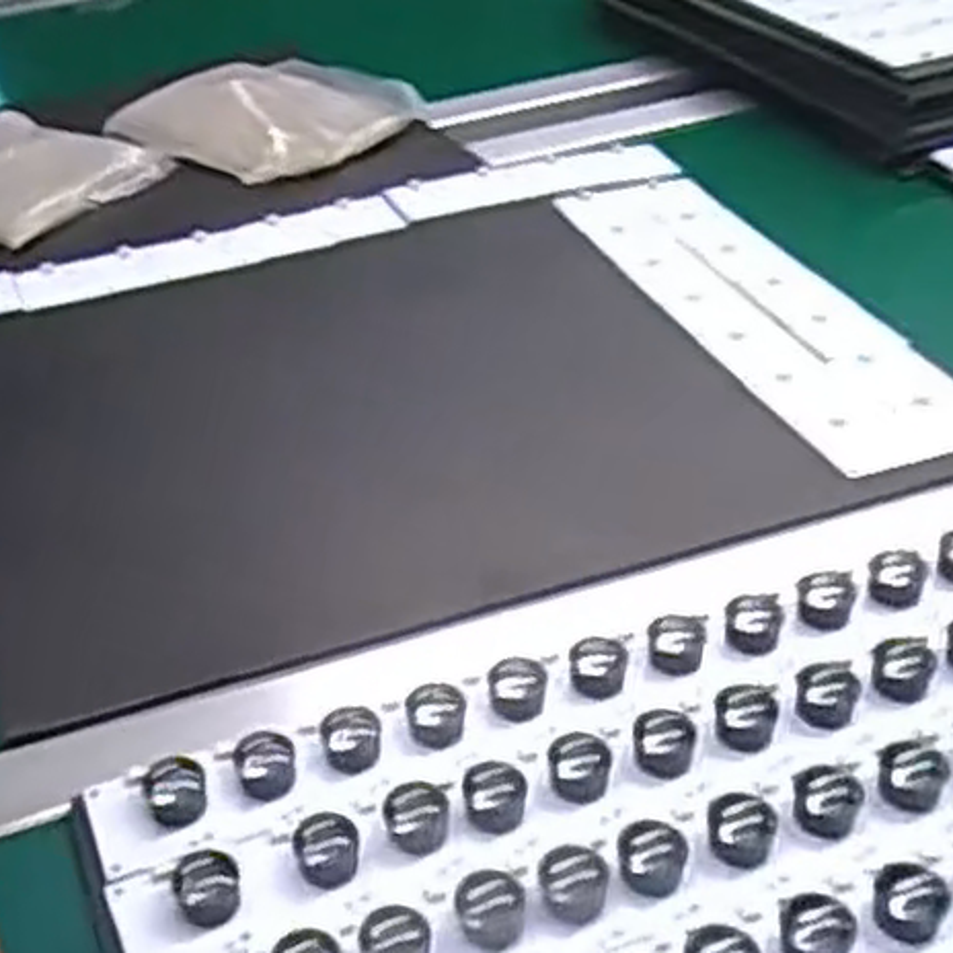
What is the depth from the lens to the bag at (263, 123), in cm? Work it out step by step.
Opposite edges: (103, 129), (422, 117)
True span parallel to the image plane: about 22.6 cm
Span in pixels = sqrt((422 - 103)^2 + (129 - 117)^2) = 319 px
Focal length: about 1410 px
Distance = focal length * true span / span in pixels = 1410 * 22.6 / 319 = 99.9 cm
